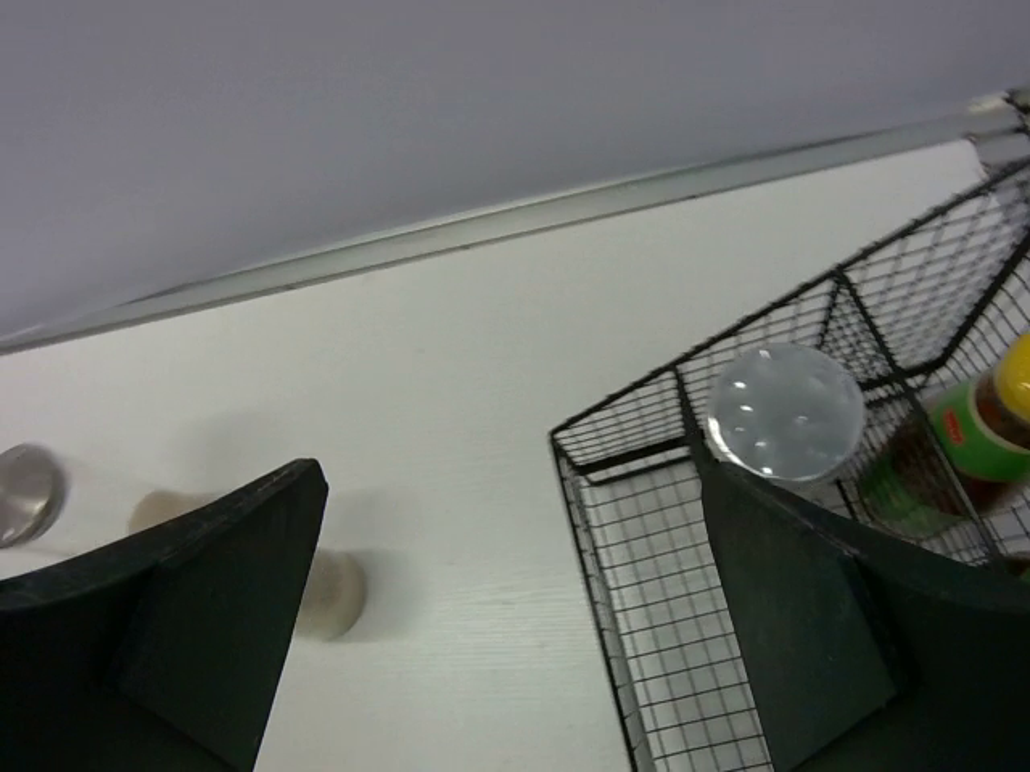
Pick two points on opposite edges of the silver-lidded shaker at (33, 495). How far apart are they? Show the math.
Real span ~ 6.0 cm
Edge pixels: (33, 446), (33, 539)
Apparent span = 539 - 446 = 93 px
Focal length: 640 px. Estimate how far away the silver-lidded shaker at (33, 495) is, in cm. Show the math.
Depth = focal length * real span / apparent span = 640 * 6.0 / 93 = 41.3 cm
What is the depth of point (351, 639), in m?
0.45
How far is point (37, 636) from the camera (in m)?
0.06
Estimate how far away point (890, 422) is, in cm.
40.1
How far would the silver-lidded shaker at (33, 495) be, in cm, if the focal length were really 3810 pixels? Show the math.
Depth = focal length * real span / apparent span = 3810 * 6.0 / 93 = 245.8 cm
